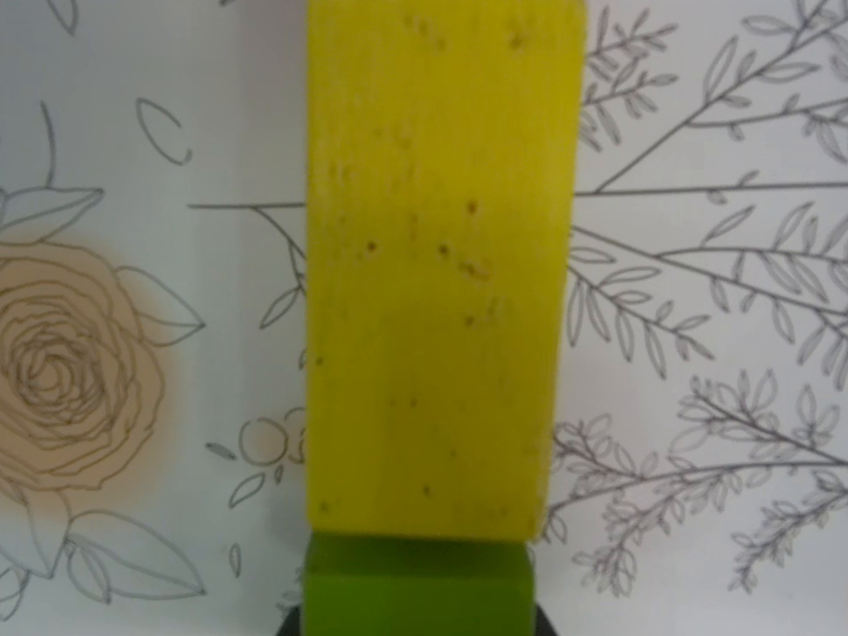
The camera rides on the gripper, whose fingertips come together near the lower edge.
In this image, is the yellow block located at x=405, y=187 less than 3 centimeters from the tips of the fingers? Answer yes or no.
no

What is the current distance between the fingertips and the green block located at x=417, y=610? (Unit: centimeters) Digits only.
2.8

